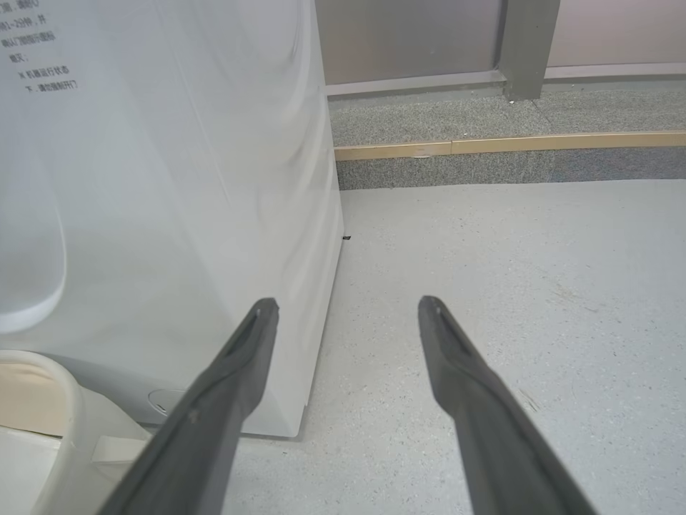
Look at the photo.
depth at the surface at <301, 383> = 449 millimetres
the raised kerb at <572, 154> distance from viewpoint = 786 millimetres
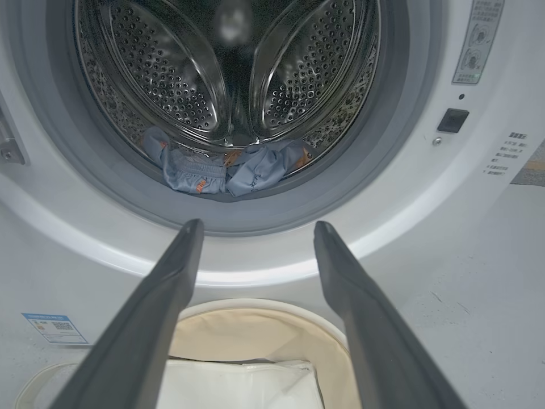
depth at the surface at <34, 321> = 423 millimetres
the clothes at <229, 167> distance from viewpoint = 366 millimetres
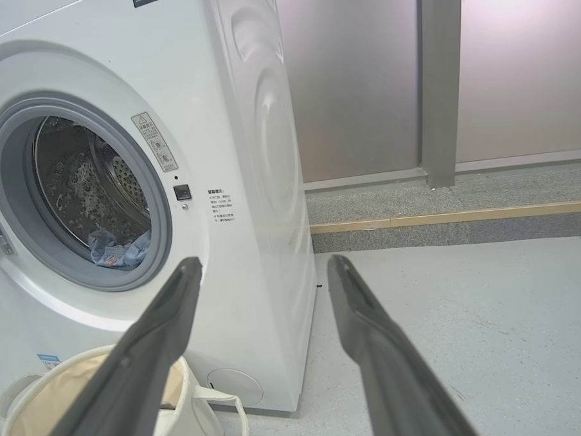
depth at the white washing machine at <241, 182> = 409 millimetres
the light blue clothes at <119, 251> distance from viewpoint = 609 millimetres
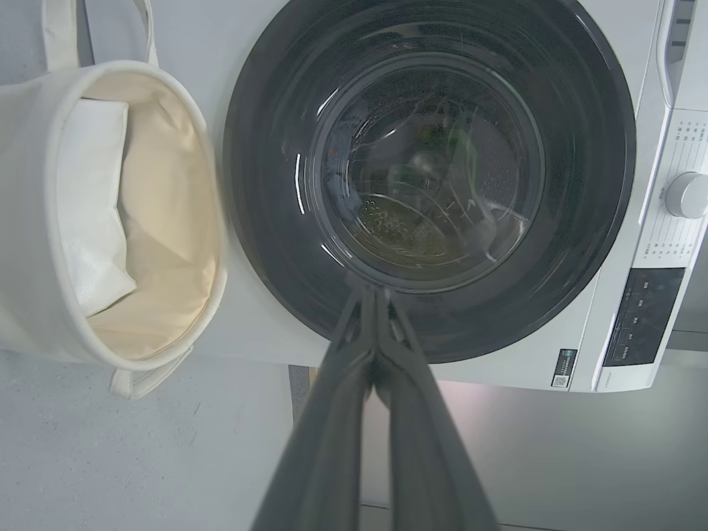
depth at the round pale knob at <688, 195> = 397 millimetres
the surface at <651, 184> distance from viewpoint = 421 millimetres
